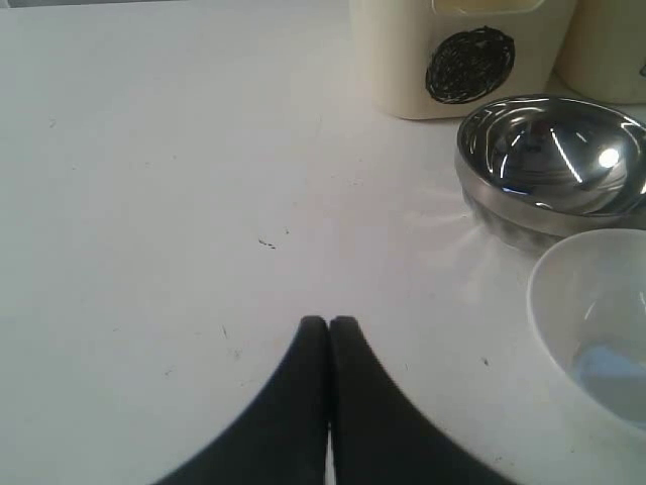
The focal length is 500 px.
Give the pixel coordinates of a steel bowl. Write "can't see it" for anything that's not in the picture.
(550, 167)
